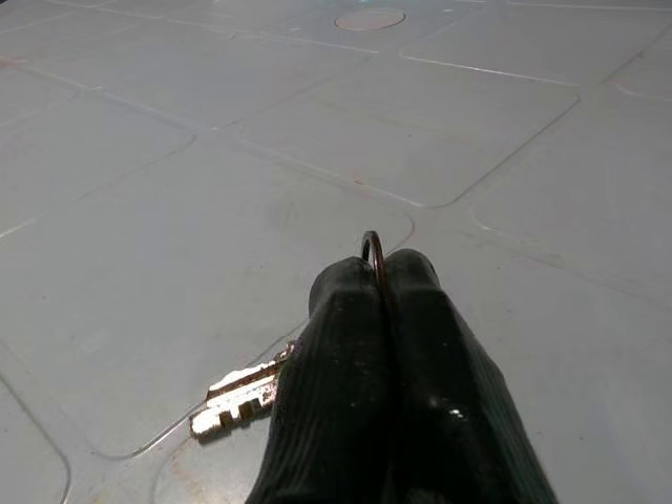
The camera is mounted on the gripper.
Between pixel (233, 169) and pixel (379, 251), the nearer to the camera turns out to be pixel (379, 251).
Between pixel (159, 310) and pixel (297, 90), the nearer to the camera turns out to be pixel (159, 310).
Between pixel (371, 369) and pixel (414, 207), the nearer to the camera turns out to be pixel (371, 369).
Seen from the camera, pixel (323, 109) lies at a depth of 0.20 m.
